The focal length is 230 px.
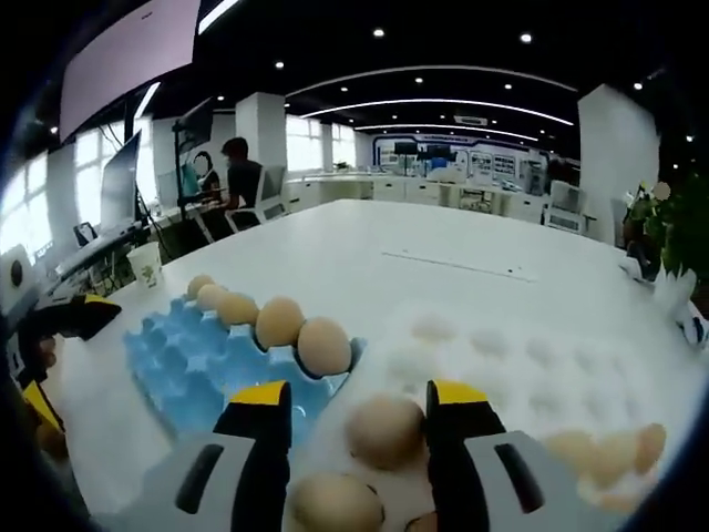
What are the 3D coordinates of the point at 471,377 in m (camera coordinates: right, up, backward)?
(0.078, -0.070, -0.137)

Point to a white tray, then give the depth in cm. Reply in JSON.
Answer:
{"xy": [521, 377], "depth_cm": 12.9}

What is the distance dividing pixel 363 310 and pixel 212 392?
0.615 ft

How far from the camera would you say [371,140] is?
6056 millimetres

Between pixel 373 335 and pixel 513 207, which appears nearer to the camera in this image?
pixel 373 335

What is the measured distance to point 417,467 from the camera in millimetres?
79

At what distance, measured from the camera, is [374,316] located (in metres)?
0.261

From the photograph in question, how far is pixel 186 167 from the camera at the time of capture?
1227 millimetres

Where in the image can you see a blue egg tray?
(183,371)

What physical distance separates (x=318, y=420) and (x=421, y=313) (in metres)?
0.135

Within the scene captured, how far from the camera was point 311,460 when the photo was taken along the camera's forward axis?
0.289ft

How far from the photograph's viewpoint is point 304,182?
10.099ft

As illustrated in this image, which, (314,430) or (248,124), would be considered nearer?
(314,430)

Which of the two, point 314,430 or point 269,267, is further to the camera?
point 269,267

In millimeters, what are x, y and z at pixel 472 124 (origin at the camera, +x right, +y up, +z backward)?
(3115, 4104, -4853)

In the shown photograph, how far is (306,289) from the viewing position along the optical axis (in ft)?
1.045

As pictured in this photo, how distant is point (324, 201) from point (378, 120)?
4343mm

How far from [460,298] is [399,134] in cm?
702.3

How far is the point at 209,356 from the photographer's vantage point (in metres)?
0.151
